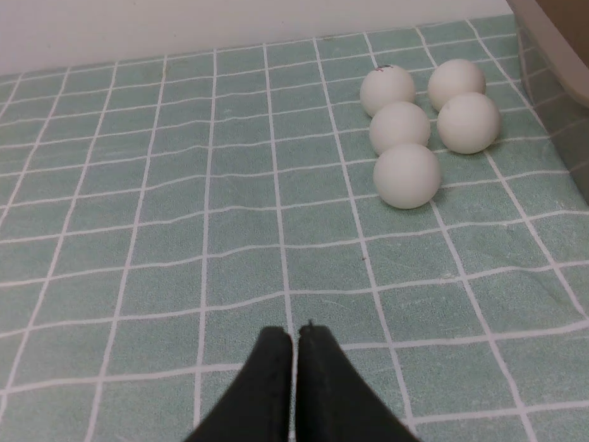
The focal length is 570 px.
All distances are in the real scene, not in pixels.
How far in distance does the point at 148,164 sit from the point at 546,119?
0.278 metres

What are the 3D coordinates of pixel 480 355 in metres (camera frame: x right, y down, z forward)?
(0.088, 0.063, 0.271)

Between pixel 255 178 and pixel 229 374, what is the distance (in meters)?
0.155

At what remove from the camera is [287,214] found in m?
0.359

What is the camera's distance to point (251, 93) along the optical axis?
1.572ft

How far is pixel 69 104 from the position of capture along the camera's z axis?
0.490 meters

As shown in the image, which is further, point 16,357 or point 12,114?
point 12,114

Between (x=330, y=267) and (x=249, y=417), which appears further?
(x=330, y=267)

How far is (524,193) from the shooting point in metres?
0.353

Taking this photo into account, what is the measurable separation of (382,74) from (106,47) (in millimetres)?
274

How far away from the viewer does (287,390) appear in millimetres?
91

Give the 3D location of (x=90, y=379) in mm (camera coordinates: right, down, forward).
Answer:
(-100, 78, 277)

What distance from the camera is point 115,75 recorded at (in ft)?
1.719

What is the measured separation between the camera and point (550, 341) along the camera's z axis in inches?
10.77

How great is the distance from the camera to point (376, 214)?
0.351m

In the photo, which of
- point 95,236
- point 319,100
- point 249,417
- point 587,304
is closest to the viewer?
point 249,417

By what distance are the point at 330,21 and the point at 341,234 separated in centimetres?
27.4

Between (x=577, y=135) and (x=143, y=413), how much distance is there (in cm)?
27.4

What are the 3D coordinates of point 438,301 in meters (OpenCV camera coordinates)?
(0.075, 0.042, 0.297)

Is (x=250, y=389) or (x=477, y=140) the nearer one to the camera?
(x=250, y=389)

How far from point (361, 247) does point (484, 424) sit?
0.391 ft

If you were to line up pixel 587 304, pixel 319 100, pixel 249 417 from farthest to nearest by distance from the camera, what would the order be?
pixel 319 100 → pixel 587 304 → pixel 249 417

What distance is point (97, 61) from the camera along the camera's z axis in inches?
21.47
